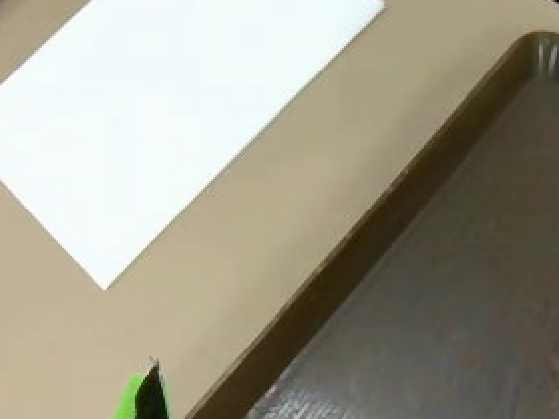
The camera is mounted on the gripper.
> Could you estimate how far pixel x=542, y=52 is from the camera?
I'd say 43.6 cm.
> If I'm looking through this camera, how far away is pixel x=490, y=72?
I'd say 43.0 cm.
> Along the viewing direction, how far away is pixel x=247, y=235?
The camera is 43.7 cm from pixel x=247, y=235.
> If I drew a straight line from pixel x=490, y=72 to pixel x=542, y=52, how long would it be?
About 4.1 cm.
> Can you tell how far pixel x=394, y=114 is from the camera?
Around 45.0 cm.
